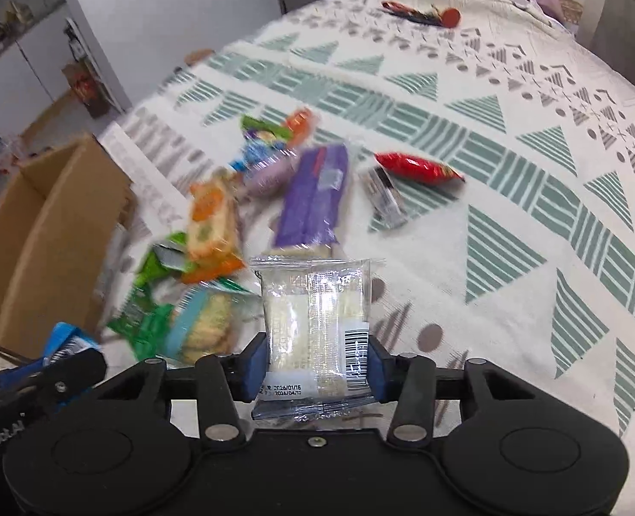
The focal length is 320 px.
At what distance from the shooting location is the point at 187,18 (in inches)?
41.17

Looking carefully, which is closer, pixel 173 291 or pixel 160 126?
pixel 173 291

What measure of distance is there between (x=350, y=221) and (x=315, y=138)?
114 millimetres

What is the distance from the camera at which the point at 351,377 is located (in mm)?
121

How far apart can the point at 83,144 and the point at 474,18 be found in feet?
2.116

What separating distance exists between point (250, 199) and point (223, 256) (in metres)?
0.071

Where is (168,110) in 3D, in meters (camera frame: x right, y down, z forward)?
(-0.208, -0.207, 0.379)

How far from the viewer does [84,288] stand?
0.701 ft

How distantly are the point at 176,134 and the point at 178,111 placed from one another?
0.203 ft

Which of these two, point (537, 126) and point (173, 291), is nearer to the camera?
point (173, 291)

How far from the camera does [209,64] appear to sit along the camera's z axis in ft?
1.428

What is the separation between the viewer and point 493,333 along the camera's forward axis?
173 millimetres

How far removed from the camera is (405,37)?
1.302 feet

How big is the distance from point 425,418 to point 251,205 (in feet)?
0.760

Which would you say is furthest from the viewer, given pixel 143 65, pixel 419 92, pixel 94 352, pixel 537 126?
pixel 143 65

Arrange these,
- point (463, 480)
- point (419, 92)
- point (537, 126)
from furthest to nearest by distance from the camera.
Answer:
point (419, 92)
point (537, 126)
point (463, 480)

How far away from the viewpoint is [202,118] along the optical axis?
354 mm

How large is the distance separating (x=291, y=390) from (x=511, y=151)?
279 millimetres

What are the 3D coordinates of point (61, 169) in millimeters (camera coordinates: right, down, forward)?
(-275, -97, 253)

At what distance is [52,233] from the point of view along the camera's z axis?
0.604ft

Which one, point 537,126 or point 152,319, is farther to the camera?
point 537,126

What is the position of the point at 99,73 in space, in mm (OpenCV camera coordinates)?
(-1034, -882, 1073)

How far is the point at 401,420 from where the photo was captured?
6.0cm
